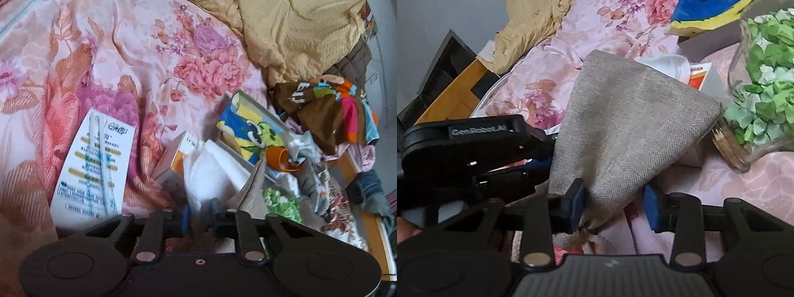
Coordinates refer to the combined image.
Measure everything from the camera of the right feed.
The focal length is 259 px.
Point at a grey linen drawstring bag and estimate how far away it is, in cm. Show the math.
Location: (627, 124)
Endpoints: (600, 226), (657, 70)
Size in pixels = √((657 - 600)² + (226 - 70)²) = 166 px
Actual size ≈ 11.1 cm
Depth = focal length × actual size / size in pixels = 259 × 11.1 / 166 = 17.3 cm
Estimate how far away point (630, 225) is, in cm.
17.3
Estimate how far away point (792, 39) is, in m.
0.13
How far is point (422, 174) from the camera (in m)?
0.12
